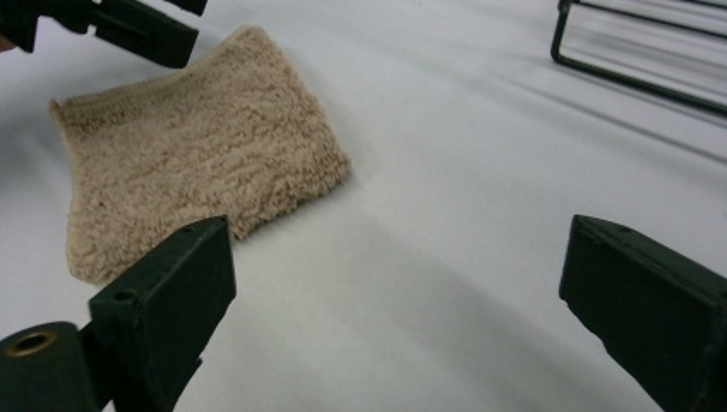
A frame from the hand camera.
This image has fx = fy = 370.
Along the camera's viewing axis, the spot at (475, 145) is 0.176 m out.
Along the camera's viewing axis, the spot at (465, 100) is 0.193 m out.
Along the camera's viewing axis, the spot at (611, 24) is 0.204 m out.
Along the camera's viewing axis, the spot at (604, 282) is 0.079 m out.
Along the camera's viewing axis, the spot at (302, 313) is 0.147 m out.
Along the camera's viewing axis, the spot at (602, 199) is 0.150 m out.
